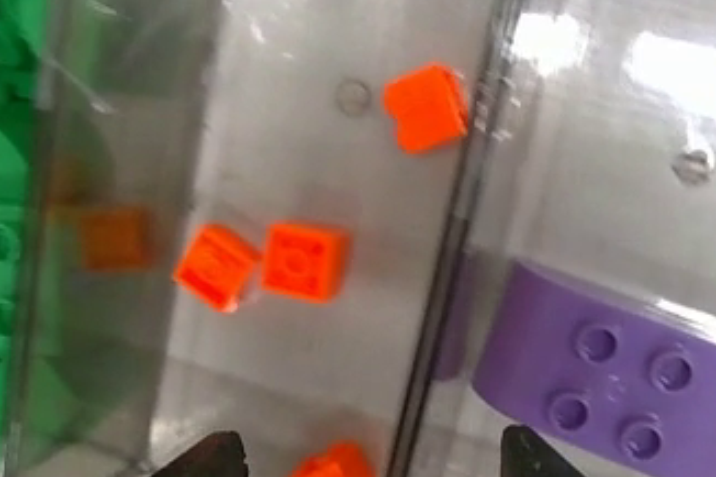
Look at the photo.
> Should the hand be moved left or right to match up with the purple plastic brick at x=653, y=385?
Right!
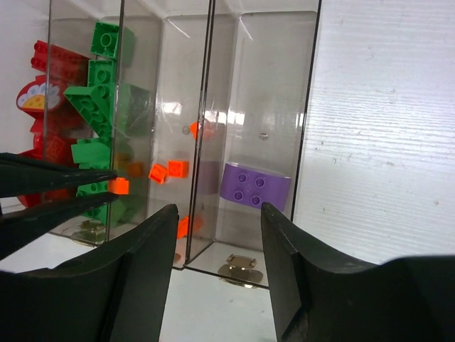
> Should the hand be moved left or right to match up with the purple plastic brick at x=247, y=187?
Right!
